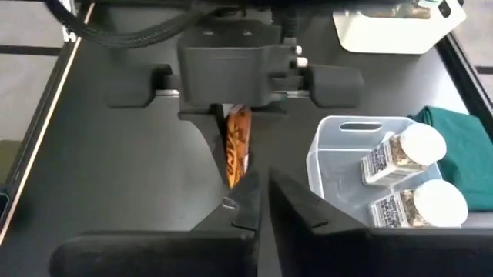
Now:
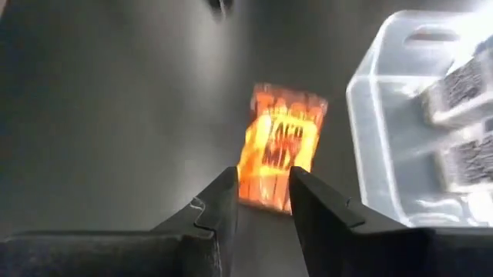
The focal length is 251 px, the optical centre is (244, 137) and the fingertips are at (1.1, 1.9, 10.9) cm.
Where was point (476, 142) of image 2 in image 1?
[386, 200]
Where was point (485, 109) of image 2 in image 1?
[393, 177]
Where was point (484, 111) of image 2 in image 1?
[392, 178]
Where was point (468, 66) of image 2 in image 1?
[380, 148]
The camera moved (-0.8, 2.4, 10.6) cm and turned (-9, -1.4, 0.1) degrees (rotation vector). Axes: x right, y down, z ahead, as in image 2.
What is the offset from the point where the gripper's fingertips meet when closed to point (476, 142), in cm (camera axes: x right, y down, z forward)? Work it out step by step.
Match in image 1: (386, 200)
Lens distortion: small
Corrected for the turn = (386, 200) rotated by (9, 1.4, -0.1) degrees = (390, 160)
Parallax in x = 390 - 476 = -86 px
Pixels from centre = 390 - 244 = 146 px
Depth = (focal length · move right - pixels from centre · move ahead) / parallax = (251 · (-0.8) - 146 · 10.6) / (-86) = (-200.8 - 1547.6) / (-86) = -1748.4 / (-86) = 20.3 cm
Right of the camera ≈ 19.0 cm
Down from the camera ≈ 0.4 cm
From the fingertips = (right, down, depth) - fingertips = (19.0, 0.4, 20.3) - (1.1, 1.9, 10.9) = (17.9, -1.5, 9.4) cm
Would the fingertips close on that exact spot? no
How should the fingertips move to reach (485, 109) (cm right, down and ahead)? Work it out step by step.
Match in image 1: (393, 177)
Lens distortion: small
Corrected for the turn = (393, 177) rotated by (9, 1.4, -0.1) degrees = (400, 137)
Parallax in x = 400 - 485 = -85 px
Pixels from centre = 400 - 244 = 156 px
Depth = (focal length · move right - pixels from centre · move ahead) / parallax = (251 · (-0.8) - 156 · 10.6) / (-85) = (-200.8 - 1653.6) / (-85) = -1854.4 / (-85) = 21.8 cm
Right of the camera ≈ 21.2 cm
Down from the camera ≈ -2.5 cm
From the fingertips = (right, down, depth) - fingertips = (21.2, -2.5, 21.8) - (1.1, 1.9, 10.9) = (20.1, -4.4, 10.9) cm
Would the fingertips close on that exact spot? no
